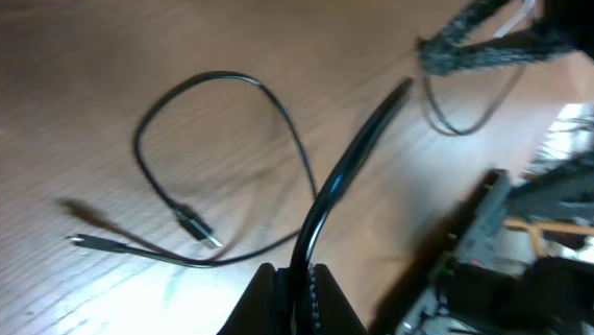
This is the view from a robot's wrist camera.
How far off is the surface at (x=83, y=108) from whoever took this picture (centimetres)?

Around 21.6 centimetres.

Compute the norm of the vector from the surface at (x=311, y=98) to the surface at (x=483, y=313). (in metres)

That's roughly 0.275 metres.

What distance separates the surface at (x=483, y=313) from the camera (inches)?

Somewhere near 13.4 inches.

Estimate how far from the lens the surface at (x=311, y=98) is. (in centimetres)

31.7 centimetres.

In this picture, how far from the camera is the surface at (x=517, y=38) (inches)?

It's roughly 7.0 inches from the lens.

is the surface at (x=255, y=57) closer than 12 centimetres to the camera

Nope

